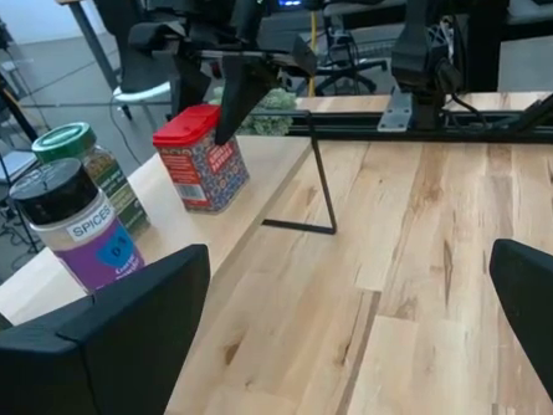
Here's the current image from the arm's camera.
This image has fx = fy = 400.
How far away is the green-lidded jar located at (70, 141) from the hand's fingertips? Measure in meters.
0.28 m
